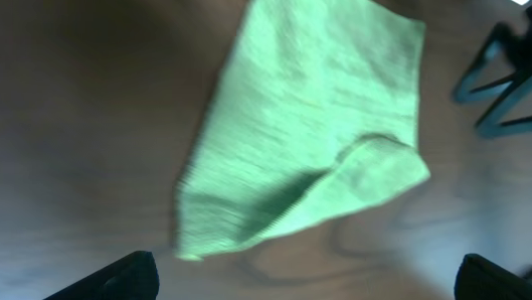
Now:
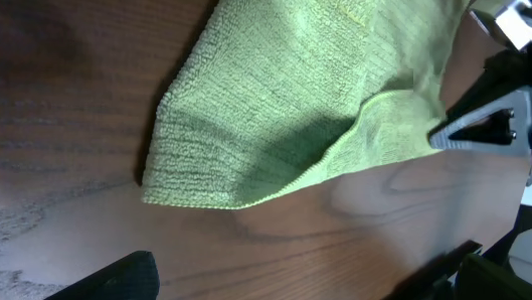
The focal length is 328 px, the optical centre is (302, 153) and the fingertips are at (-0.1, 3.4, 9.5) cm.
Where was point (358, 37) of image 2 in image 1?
[317, 113]
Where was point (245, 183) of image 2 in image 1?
[245, 232]
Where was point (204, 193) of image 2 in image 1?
[217, 243]
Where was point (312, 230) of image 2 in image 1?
[327, 271]
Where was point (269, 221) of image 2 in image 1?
[282, 267]
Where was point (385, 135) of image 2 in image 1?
[373, 176]
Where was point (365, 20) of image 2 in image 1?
[317, 101]
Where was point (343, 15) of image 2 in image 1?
[301, 101]
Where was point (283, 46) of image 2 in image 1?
[260, 135]
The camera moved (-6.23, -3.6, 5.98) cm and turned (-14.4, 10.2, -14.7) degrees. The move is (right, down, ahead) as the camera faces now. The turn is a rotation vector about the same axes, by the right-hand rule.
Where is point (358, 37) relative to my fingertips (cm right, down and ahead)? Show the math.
Same point in image 1: (317, 113)
Lens distortion: small
Corrected for the turn = (317, 113) rotated by (14.4, -10.2, 14.7) degrees = (279, 23)
Parallax in x = 279 - 358 = -79 px
Pixels from centre = 279 - 302 = -23 px
Depth = (focal length * move right - pixels from centre * move ahead) / parallax = (328 * (-6.23) - (-23) * 5.98) / (-79) = (-2043.44 - (-137.54)) / (-79) = -1905.9 / (-79) = 24.1 cm
Right of the camera = (x - centre x) * depth / focal length = (358 - 302) * 24.1 / 328 = 4.1 cm
Down from the camera = (y - centre y) * depth / focal length = (37 - 153) * 24.1 / 328 = -8.5 cm
Offset = (right, down, depth) - fingertips = (4.1, -8.5, 24.1) - (-0.1, 3.4, 9.5) = (4.2, -11.9, 14.6) cm
Between the fingers? no
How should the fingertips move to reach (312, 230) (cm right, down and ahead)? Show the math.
Same point in image 1: (327, 271)
Lens distortion: small
Corrected for the turn = (327, 271) rotated by (14.4, -10.2, 14.7) degrees = (250, 180)
Parallax in x = 250 - 312 = -62 px
Pixels from centre = 250 - 302 = -52 px
Depth = (focal length * move right - pixels from centre * move ahead) / parallax = (328 * (-6.23) - (-52) * 5.98) / (-62) = (-2043.44 - (-310.96)) / (-62) = -1732.48 / (-62) = 27.9 cm
Right of the camera = (x - centre x) * depth / focal length = (312 - 302) * 27.9 / 328 = 0.9 cm
Down from the camera = (y - centre y) * depth / focal length = (230 - 153) * 27.9 / 328 = 6.5 cm
Offset = (right, down, depth) - fingertips = (0.9, 6.5, 27.9) - (-0.1, 3.4, 9.5) = (1.0, 3.1, 18.4) cm
Between the fingers? no
